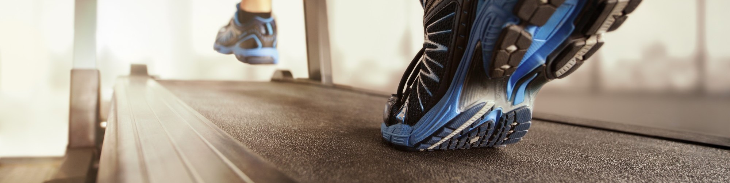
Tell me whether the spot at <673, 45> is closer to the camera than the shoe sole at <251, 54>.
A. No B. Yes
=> B. Yes
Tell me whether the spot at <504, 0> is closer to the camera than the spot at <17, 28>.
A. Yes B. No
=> A. Yes
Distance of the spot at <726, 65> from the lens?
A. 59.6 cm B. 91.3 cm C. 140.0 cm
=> B. 91.3 cm
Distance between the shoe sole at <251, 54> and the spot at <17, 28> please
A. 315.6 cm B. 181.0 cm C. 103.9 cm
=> C. 103.9 cm
